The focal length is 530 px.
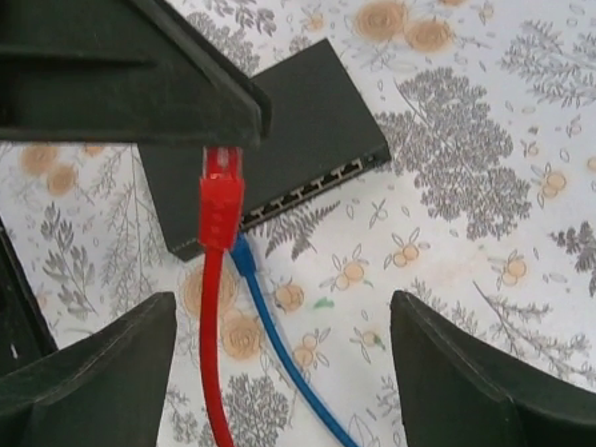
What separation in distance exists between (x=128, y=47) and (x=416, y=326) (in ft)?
0.345

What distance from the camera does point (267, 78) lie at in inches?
14.74

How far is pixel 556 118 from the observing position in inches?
13.01

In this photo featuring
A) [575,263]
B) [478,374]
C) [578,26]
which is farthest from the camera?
[578,26]

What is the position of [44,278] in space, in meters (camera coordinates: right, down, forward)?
(-0.194, 0.042, 0.393)

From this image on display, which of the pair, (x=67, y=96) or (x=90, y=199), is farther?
(x=90, y=199)

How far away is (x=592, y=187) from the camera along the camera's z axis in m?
0.308

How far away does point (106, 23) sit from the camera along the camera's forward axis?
0.465ft

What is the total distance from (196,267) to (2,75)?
0.750 feet

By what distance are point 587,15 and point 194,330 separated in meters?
0.334

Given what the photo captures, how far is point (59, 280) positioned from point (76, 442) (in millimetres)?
343

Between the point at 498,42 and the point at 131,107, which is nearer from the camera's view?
the point at 131,107

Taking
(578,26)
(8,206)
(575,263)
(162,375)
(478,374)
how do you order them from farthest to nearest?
(8,206), (578,26), (575,263), (162,375), (478,374)

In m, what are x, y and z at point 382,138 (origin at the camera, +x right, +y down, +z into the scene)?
(0.052, -0.053, 0.331)

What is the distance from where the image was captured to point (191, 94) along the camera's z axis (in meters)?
0.147

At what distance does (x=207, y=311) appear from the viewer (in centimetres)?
17.4

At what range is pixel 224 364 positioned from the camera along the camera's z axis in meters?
0.327

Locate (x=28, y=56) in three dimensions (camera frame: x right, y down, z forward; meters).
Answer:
(-0.071, -0.044, 0.137)

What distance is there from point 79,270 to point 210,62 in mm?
291

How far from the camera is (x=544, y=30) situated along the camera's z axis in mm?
357

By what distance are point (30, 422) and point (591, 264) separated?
30.1 centimetres

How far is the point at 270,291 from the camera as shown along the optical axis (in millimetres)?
339

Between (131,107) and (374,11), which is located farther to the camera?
(374,11)
